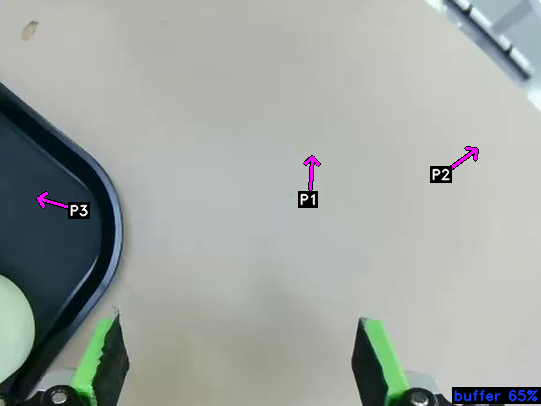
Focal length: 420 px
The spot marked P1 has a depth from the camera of 27.3 centimetres.
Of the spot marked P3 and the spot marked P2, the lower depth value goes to the spot marked P3.
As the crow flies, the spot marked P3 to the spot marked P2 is 31.7 centimetres.
